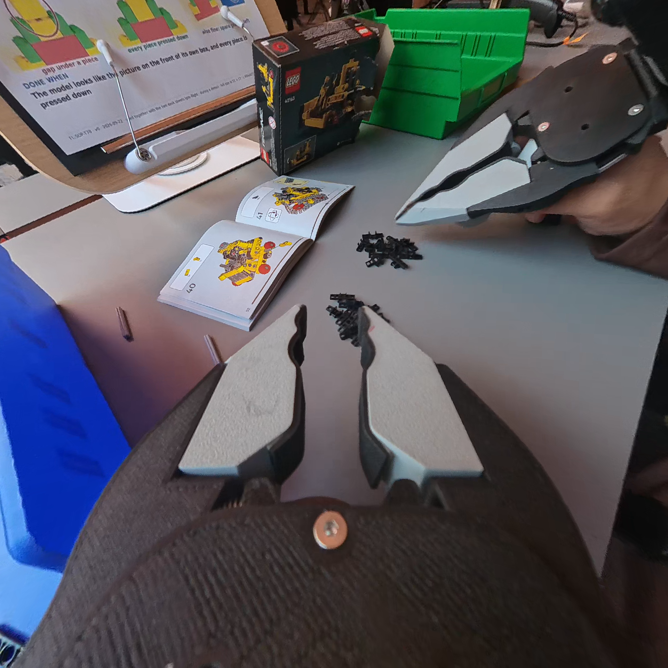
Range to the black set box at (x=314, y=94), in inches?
12.3 inches

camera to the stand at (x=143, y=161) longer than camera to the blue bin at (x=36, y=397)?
yes

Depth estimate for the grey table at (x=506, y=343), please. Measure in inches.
8.0 inches

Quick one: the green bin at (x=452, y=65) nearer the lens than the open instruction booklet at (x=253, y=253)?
no

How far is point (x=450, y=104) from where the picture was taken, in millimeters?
366 millimeters

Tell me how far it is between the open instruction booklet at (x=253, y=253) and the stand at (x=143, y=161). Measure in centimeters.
13.8 centimeters

